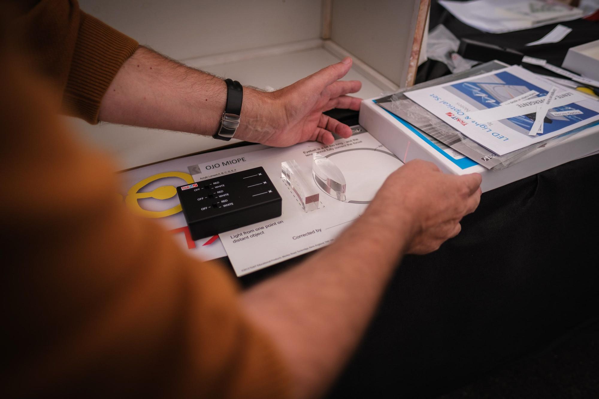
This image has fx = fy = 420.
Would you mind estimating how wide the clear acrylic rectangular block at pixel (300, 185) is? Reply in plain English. The width across the clear acrylic rectangular block at pixel (300, 185) works out to 21 mm.
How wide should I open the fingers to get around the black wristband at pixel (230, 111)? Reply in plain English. From the image, the width of the black wristband at pixel (230, 111) is estimated at 20 mm.
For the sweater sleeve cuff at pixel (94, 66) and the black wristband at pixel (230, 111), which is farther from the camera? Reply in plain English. When the sweater sleeve cuff at pixel (94, 66) and the black wristband at pixel (230, 111) are compared by camera distance, the farther is the black wristband.
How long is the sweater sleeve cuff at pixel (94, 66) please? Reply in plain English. Lengthwise, the sweater sleeve cuff at pixel (94, 66) comes in at around 101 mm.
